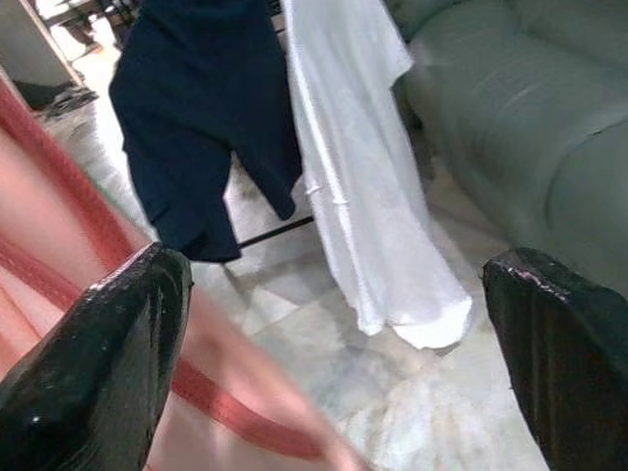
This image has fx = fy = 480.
**From the camera's point of view, which is nearer: point <560, 313> or point <430, 102>?**
point <560, 313>

**If I'm looking through this camera, how far away is point <446, 137>? Give it in mm.**
885

**Camera-to-point <480, 408> range? Give it in mm.**
811

**Point <292, 341> and point <446, 137>: distance? Give it in mm.**
535

**depth of point <608, 340>
Give it in mm.**
66

**How far apart are point <560, 313> and point <608, 340> in real space, point to point? Give it in mm.**
9

**How much distance lies between point <328, 0> and point <430, 102>, point to point? Give it in mm.**
314

**Give me the range from the camera to point <292, 341>. Give it in mm.**
1042

